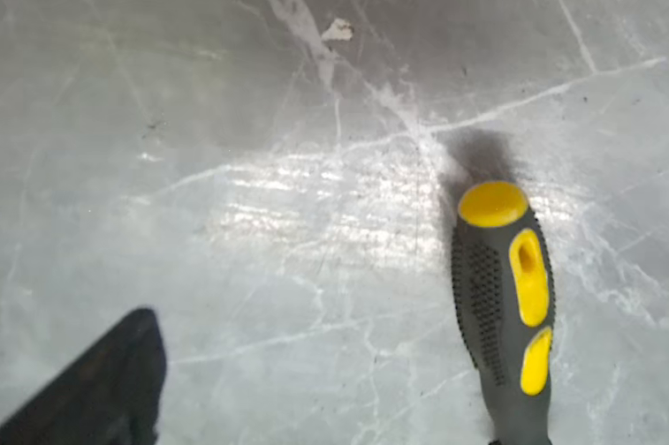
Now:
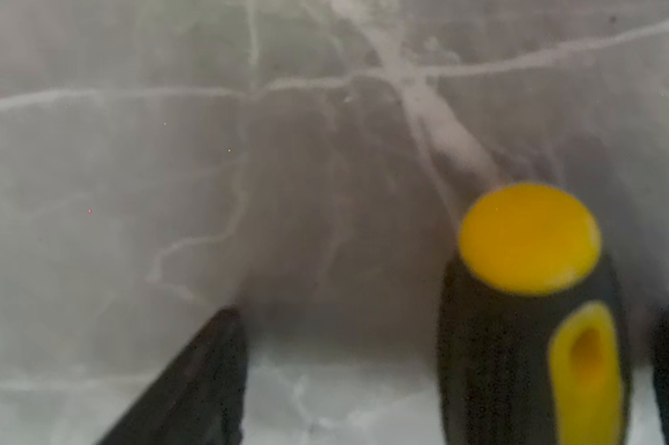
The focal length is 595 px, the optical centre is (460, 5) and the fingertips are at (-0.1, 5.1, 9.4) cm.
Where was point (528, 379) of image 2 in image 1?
[500, 269]
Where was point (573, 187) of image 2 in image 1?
[511, 181]
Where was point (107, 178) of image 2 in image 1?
[254, 214]
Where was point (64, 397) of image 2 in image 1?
[222, 363]
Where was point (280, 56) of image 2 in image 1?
[352, 131]
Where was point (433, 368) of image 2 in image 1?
[445, 306]
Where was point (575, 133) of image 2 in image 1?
[510, 153]
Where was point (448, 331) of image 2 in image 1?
[456, 259]
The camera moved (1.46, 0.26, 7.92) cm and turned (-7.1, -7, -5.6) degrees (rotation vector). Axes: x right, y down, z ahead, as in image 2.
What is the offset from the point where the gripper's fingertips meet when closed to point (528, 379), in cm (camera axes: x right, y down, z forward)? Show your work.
In image 1: (500, 269)
Lens distortion: small
Corrected for the turn = (500, 269) rotated by (7.1, 7, 5.6) degrees = (549, 194)
Shift in y = 194 - 379 = -185 px
Pixels from centre = 194 - 5 = 189 px
Depth = (focal length * move down - pixels from centre * move ahead) / shift = (595 * 0.26 - 189 * 7.92) / (-185) = (154.7 - 1496.88) / (-185) = -1342.18 / (-185) = 7.3 cm
Right of the camera ~ 0.8 cm
Down from the camera ~ 4.3 cm
Offset = (right, down, depth) - fingertips = (0.8, 4.3, 7.3) - (-0.1, 5.1, 9.4) = (0.9, -0.8, -2.1) cm
Is that point where the fingertips would close? maybe
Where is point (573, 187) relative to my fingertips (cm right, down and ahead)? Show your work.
In image 1: (511, 181)
Lens distortion: small, but non-square pixels can throw off triangulation
Estimated depth ~ 9.1 cm
Right of the camera ~ 1.7 cm
Down from the camera ~ 2.6 cm
Offset = (right, down, depth) - fingertips = (1.7, 2.6, 9.1) - (-0.1, 5.1, 9.4) = (1.8, -2.5, -0.3) cm
Is that point where the fingertips would close? no
